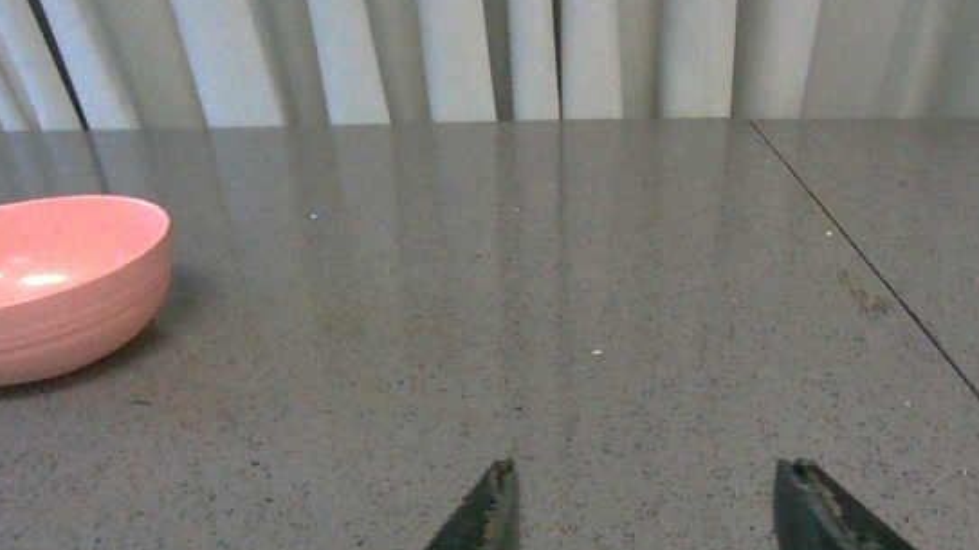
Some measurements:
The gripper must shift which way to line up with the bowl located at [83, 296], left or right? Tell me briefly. Easy: left.
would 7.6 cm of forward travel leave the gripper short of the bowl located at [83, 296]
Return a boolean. True
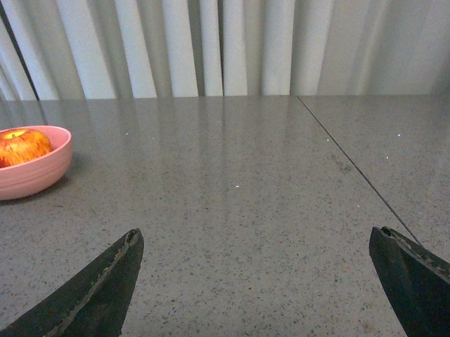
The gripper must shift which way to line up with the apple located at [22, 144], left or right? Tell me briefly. Easy: left.
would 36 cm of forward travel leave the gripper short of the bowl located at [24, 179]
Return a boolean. False
